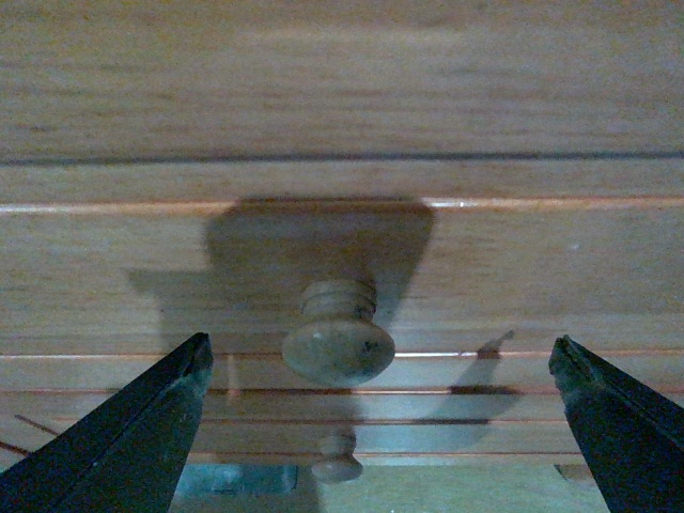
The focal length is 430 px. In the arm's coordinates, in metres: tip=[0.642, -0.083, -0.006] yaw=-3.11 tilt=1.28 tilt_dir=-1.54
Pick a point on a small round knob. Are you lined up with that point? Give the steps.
Small round knob: at (338, 350)
Where the gripper would land, going straight down: (379, 352)
Offset right in the picture ≈ -0.010 m
Offset up in the picture ≈ -0.010 m
Picture right, in the arm's axes = (cos(yaw), sin(yaw)) = (cos(-3.11), sin(-3.11)) = (-1.000, -0.032)
Picture up, in the arm's axes = (-sin(yaw), cos(yaw)) = (0.032, -1.000)
Move = offset right * picture right + offset up * picture up = -0.010 * (-1.000, -0.032) + (-0.010) * (0.032, -1.000) = (0.010, 0.010) m
Target = tip + move = (0.642, -0.083) + (0.010, 0.010) = (0.652, -0.073) m
Length of the move = sqrt(0.010^2 + 0.010^2) = 0.014 m
Lined up (within 0.02 m)? 0.014 < 0.02, so yes
